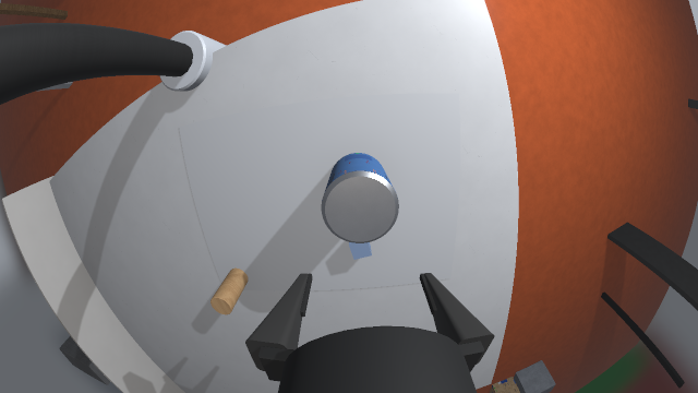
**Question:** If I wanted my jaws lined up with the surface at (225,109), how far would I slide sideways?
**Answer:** Best guess: 7.2 inches to the left.

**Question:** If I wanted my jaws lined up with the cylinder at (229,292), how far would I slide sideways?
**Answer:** Best guess: 7.6 inches to the left.

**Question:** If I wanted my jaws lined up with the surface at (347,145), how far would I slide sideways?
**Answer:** Best guess: 0.6 inches to the left.

